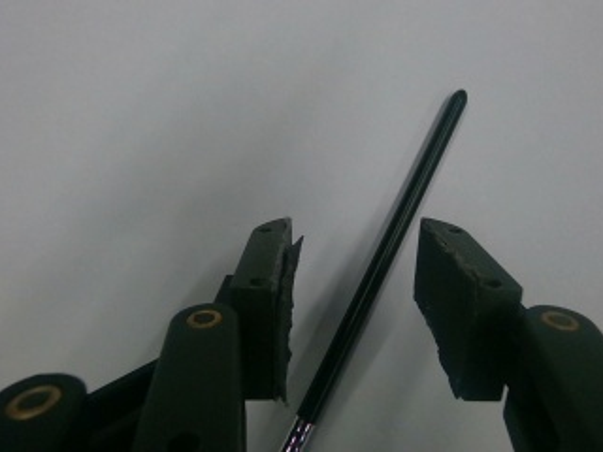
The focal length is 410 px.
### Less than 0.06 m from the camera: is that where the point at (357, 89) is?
No.

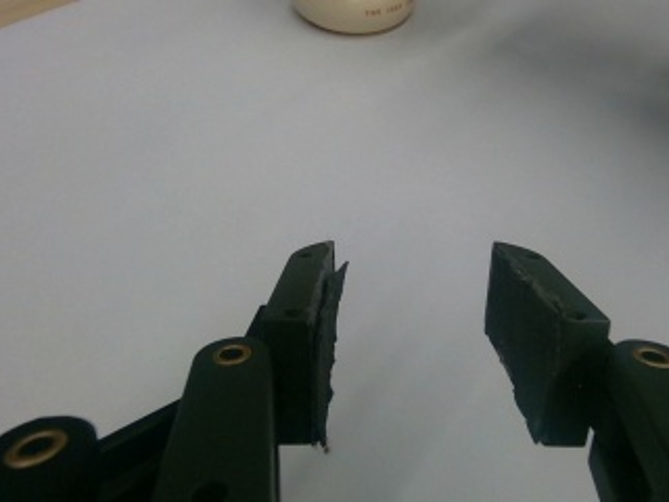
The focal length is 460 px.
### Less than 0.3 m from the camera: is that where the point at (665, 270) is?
Yes.

